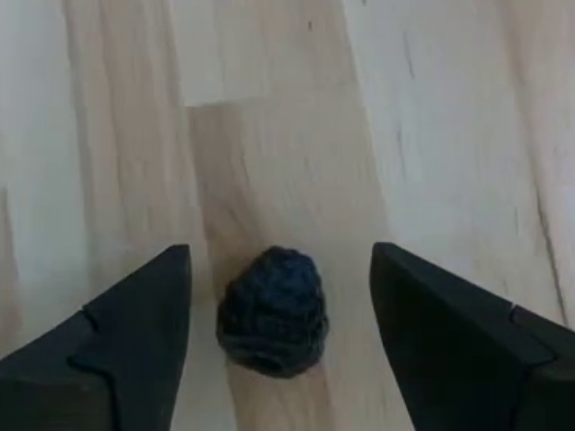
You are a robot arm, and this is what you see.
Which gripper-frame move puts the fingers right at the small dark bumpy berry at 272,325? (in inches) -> left by 0.2 inches, then down by 0.3 inches, then back by 0.4 inches
